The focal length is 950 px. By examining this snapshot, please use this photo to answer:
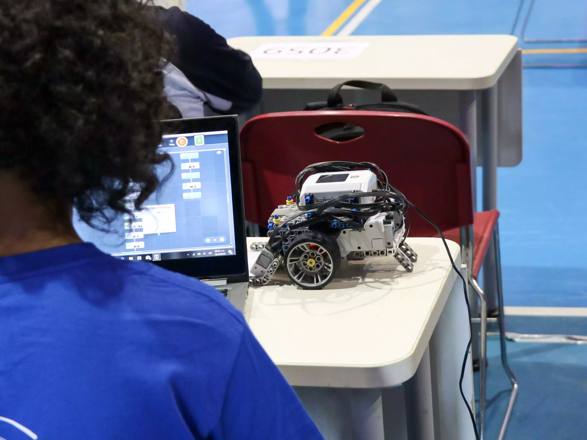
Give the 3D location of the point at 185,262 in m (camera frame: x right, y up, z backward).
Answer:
(-0.18, -0.07, -1.61)

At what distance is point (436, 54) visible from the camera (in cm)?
287

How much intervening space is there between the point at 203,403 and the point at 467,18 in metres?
6.02

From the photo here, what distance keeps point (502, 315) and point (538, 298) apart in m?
0.50

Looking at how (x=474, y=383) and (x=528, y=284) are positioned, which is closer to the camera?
(x=474, y=383)

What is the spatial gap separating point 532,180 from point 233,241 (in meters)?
2.65

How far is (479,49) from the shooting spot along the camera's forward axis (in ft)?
9.45

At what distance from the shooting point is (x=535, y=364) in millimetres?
2763

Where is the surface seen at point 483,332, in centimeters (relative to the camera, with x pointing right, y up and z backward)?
(43, -26, -220)

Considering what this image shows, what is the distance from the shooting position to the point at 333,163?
1840 millimetres

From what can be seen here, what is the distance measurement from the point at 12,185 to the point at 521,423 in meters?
2.00

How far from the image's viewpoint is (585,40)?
5873 millimetres

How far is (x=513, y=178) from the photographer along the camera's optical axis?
13.3ft

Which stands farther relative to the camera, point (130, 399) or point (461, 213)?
point (461, 213)

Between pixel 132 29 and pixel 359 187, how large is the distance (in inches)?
37.1

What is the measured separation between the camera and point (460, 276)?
1.84 m

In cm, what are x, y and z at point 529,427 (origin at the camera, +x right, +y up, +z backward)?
(61, -53, -249)

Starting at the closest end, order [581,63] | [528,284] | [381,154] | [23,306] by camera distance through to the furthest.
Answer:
1. [23,306]
2. [381,154]
3. [528,284]
4. [581,63]

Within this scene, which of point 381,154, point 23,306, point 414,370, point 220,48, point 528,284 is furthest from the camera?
point 528,284

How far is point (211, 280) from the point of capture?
64.1 inches

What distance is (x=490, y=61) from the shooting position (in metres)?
2.73

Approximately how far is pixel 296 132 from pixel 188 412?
55.4 inches
